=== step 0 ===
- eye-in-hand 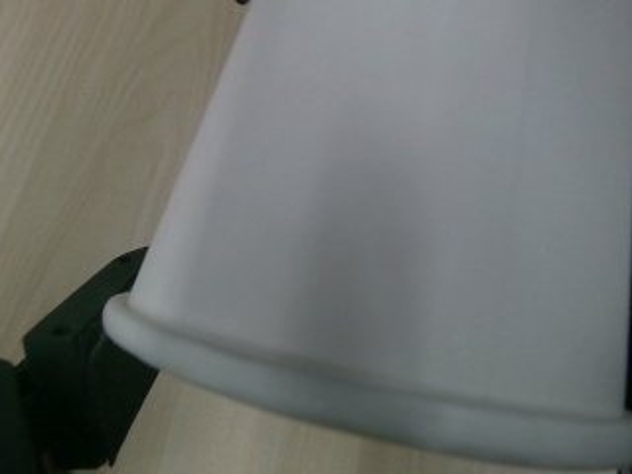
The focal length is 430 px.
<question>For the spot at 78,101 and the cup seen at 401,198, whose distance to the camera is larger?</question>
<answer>The spot at 78,101.</answer>
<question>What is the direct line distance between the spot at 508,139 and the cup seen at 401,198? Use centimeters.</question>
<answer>1.9 cm.</answer>
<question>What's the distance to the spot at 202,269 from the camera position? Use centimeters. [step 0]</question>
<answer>6.1 cm.</answer>
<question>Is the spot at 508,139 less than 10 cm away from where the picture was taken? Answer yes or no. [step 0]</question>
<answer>Yes.</answer>
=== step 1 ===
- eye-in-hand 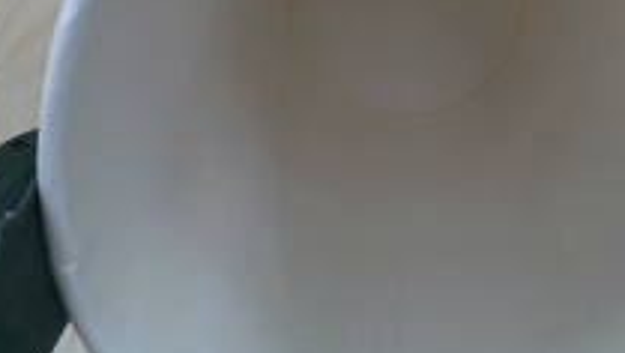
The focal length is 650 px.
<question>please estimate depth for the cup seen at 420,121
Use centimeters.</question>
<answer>14.6 cm.</answer>
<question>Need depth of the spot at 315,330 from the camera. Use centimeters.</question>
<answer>10.2 cm.</answer>
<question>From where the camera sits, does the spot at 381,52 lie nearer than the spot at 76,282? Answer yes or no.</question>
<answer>No.</answer>
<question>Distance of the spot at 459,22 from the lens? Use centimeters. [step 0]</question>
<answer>6.7 cm.</answer>
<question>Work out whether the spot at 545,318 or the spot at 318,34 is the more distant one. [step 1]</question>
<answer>The spot at 318,34.</answer>
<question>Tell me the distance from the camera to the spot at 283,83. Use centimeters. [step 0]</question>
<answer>6.7 cm.</answer>
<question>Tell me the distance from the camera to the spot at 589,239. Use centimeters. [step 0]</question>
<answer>6.3 cm.</answer>
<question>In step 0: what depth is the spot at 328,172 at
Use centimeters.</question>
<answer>6.1 cm.</answer>
